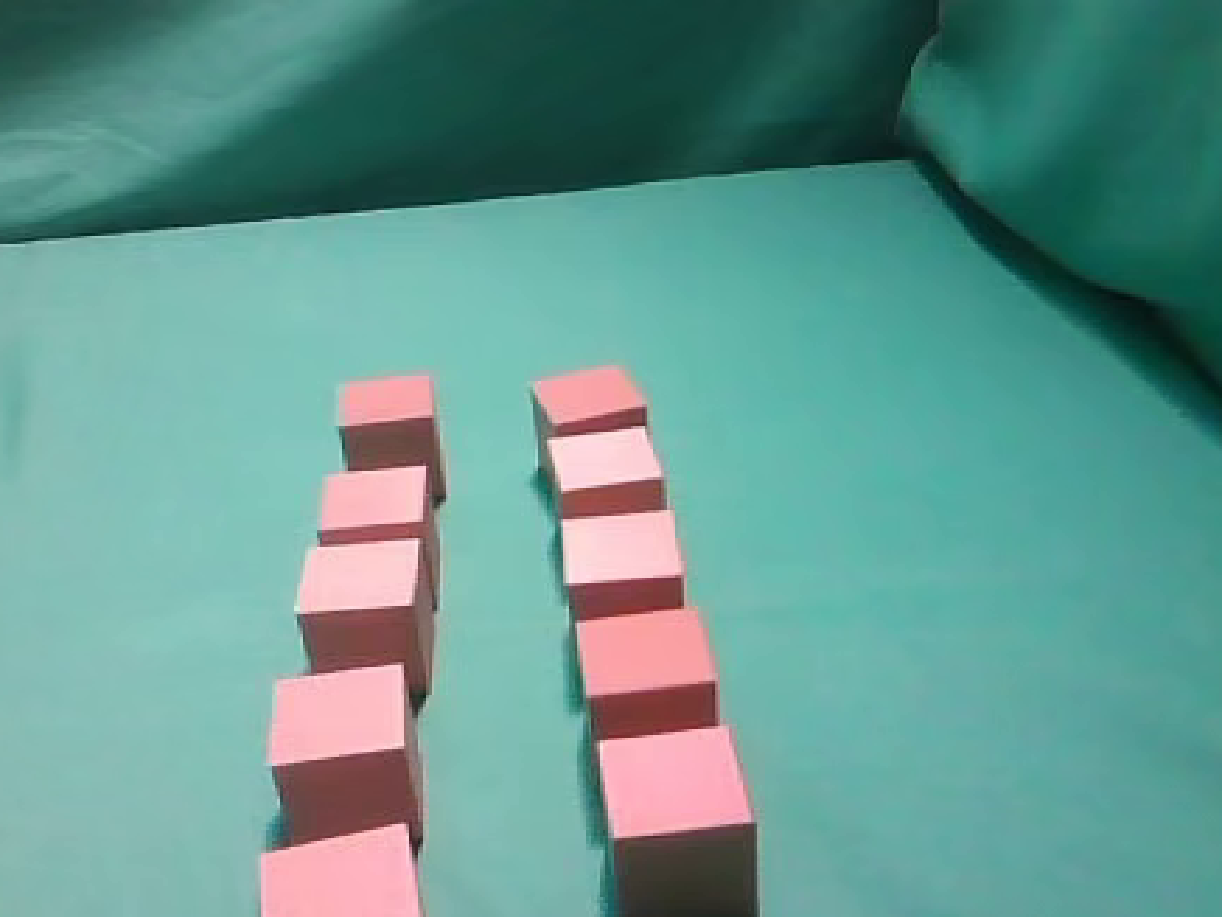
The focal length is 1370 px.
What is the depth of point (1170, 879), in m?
0.29
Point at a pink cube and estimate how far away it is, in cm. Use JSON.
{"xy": [343, 755], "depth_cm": 29.8}
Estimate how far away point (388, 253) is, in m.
0.58
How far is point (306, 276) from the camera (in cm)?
56.8
